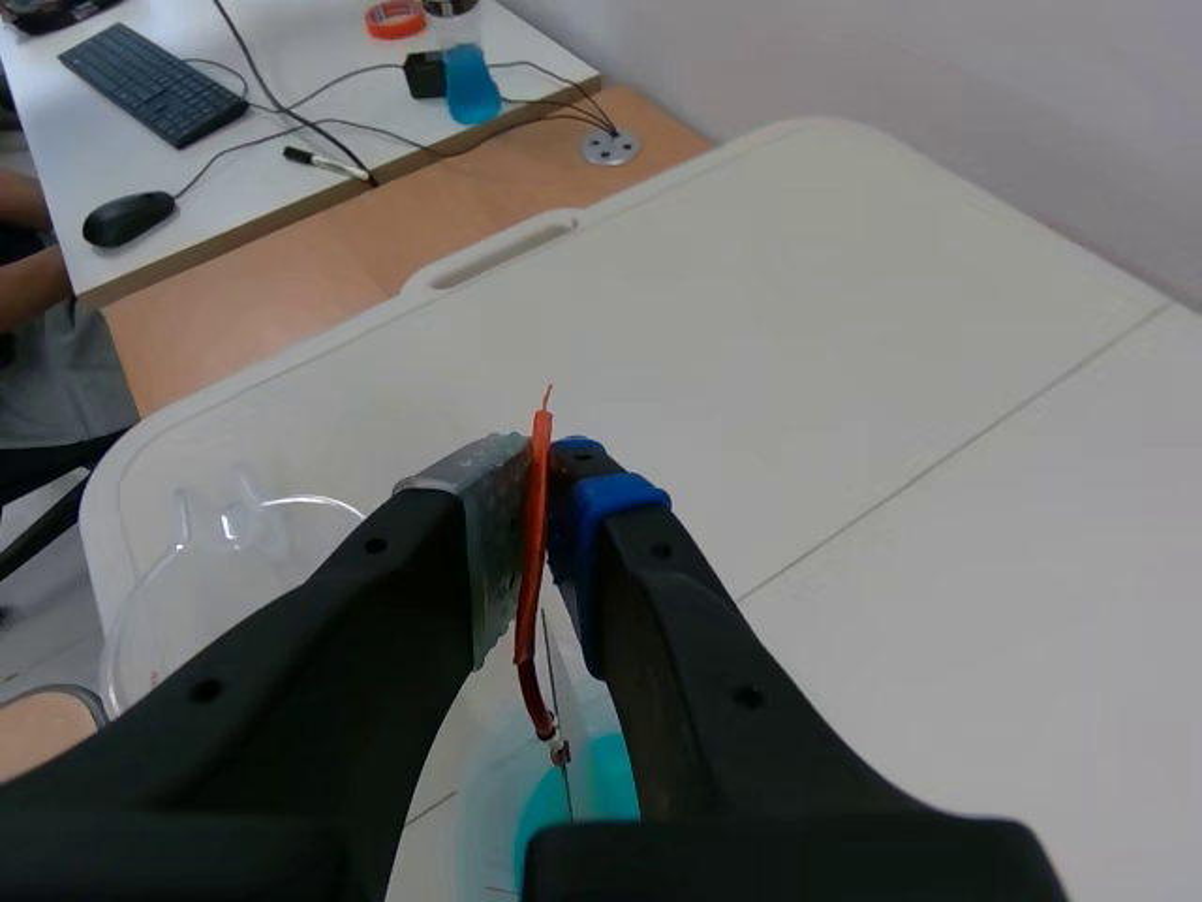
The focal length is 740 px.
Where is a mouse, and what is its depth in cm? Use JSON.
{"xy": [126, 217], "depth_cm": 83.6}
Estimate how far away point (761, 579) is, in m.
0.324
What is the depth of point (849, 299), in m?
0.416
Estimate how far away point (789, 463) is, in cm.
35.7
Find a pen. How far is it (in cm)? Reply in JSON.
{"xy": [293, 155], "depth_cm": 90.9}
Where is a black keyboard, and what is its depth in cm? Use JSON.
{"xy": [177, 102], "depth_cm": 99.2}
